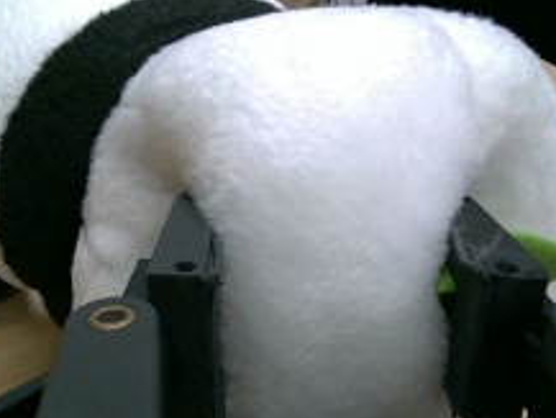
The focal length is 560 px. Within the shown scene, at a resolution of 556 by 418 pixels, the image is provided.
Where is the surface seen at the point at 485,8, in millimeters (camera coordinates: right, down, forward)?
(505, -487, 1374)

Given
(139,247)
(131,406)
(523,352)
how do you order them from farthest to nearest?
(139,247) > (523,352) > (131,406)

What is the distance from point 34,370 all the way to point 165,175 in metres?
0.140

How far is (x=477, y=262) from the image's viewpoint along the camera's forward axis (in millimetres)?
80

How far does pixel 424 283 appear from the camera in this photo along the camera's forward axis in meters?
0.086

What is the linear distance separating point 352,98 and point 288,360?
0.041 m

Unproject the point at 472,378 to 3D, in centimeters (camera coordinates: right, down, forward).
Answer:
(2.8, 2.4, 8.0)

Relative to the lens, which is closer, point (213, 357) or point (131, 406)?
point (131, 406)

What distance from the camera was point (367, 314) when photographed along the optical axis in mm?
84

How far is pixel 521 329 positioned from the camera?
7.7cm

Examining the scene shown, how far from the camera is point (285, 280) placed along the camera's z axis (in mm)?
84

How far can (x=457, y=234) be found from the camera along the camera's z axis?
0.088m

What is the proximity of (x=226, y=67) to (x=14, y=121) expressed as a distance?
0.188 feet

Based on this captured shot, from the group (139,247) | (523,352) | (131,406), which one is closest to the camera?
(131,406)

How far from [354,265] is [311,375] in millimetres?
18

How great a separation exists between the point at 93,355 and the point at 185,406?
0.021 metres

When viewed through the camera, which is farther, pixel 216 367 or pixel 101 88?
pixel 101 88

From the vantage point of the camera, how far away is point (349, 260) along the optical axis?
0.274ft

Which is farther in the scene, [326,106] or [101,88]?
[101,88]

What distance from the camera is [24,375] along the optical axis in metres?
0.198

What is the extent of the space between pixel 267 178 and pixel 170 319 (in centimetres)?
2.5

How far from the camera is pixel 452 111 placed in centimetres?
9.2

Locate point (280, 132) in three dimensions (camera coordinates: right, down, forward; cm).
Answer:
(0.0, -1.2, 8.5)
